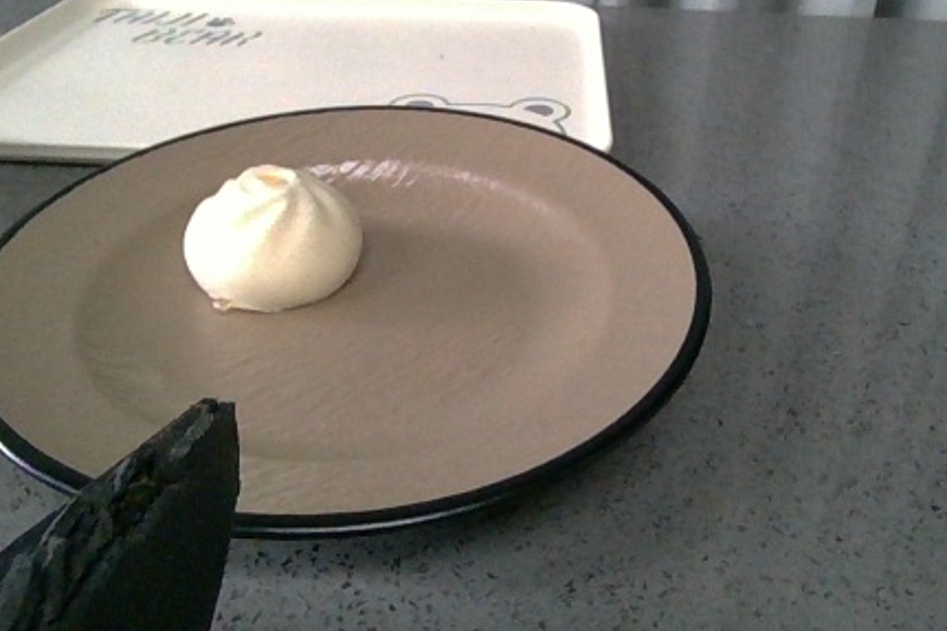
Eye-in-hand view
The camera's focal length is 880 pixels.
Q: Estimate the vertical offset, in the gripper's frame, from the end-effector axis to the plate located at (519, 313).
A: 10.1 centimeters down
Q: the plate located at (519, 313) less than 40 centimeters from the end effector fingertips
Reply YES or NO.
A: YES
